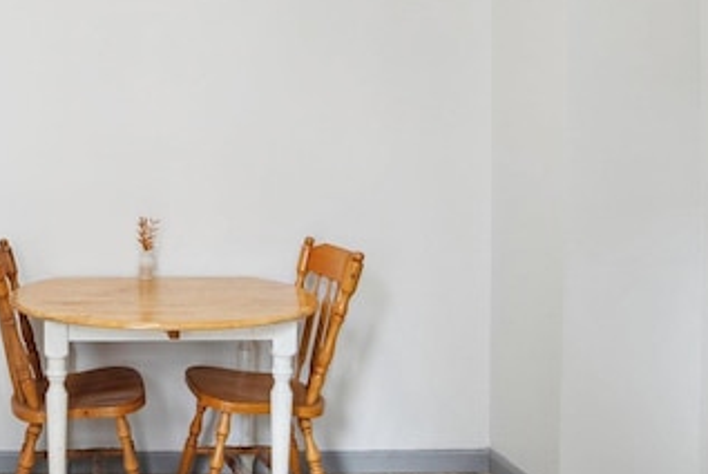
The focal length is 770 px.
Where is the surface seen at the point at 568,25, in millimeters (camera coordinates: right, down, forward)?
(651, -662, 2522)

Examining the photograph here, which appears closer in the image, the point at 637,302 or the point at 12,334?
the point at 12,334

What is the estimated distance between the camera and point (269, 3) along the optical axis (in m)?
2.79

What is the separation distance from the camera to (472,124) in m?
2.97

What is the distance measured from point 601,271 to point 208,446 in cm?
147

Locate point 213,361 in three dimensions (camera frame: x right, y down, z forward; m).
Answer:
(-0.53, 0.46, 2.80)

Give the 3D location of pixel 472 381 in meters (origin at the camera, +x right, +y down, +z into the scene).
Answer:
(0.42, 0.54, 3.02)

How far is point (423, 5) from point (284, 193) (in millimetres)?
867

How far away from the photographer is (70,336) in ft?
6.74

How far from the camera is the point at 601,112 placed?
2.56 meters

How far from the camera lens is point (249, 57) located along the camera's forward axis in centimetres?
278

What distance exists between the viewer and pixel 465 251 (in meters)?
2.98

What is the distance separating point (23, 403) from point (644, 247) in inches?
78.2

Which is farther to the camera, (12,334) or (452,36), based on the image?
(452,36)

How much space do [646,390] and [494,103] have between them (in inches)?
43.4

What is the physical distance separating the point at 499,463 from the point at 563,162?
1.13 m

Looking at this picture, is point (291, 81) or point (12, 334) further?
point (291, 81)

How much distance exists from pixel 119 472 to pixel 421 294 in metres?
1.29

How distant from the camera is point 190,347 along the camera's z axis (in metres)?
2.80

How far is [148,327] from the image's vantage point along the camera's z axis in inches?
76.9

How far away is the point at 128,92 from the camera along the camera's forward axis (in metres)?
2.70
